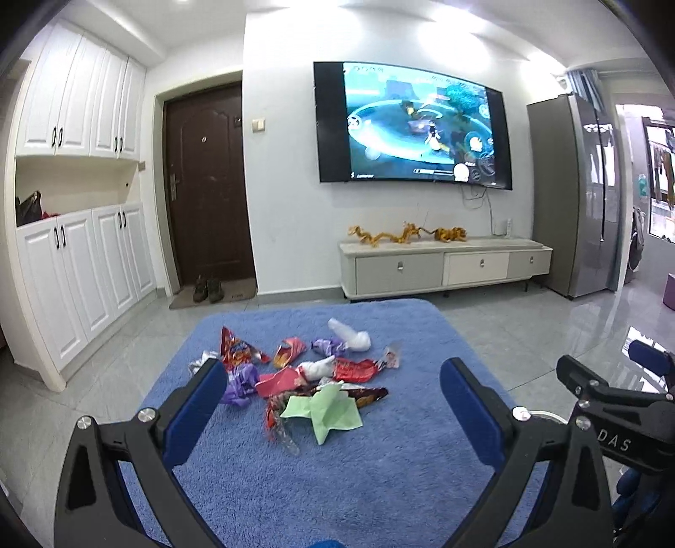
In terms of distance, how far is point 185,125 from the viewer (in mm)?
1855

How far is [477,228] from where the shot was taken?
1.815 metres

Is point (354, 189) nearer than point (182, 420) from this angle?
No

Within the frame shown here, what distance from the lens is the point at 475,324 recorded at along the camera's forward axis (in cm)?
138.7

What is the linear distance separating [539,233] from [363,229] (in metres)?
1.679

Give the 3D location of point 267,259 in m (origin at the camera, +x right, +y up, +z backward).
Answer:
(-0.470, 0.173, -1.765)

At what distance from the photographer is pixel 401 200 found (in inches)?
66.42

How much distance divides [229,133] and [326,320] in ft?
7.274

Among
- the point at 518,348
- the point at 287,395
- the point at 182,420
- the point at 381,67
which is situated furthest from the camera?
the point at 381,67

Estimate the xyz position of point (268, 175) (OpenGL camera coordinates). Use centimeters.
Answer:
(-43.5, 71.5, -156.6)

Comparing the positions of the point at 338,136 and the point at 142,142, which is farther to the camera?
the point at 142,142

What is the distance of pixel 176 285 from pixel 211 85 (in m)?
2.009

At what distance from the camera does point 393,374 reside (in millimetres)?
397

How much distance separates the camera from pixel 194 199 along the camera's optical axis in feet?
6.938

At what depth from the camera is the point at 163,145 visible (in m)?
1.846

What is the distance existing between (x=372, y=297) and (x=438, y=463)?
137.7 cm

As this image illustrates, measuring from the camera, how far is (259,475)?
22.9 cm

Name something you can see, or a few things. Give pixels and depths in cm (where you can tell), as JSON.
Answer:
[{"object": "grey fridge", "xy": [578, 197]}, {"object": "TV cabinet", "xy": [443, 266], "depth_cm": 157.5}, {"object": "blue rug", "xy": [380, 472], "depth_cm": 23.1}, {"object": "white plastic bag", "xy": [352, 337], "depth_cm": 44.4}, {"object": "wall TV", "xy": [413, 127], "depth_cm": 145.1}, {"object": "green paper", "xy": [325, 411], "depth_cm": 28.3}]
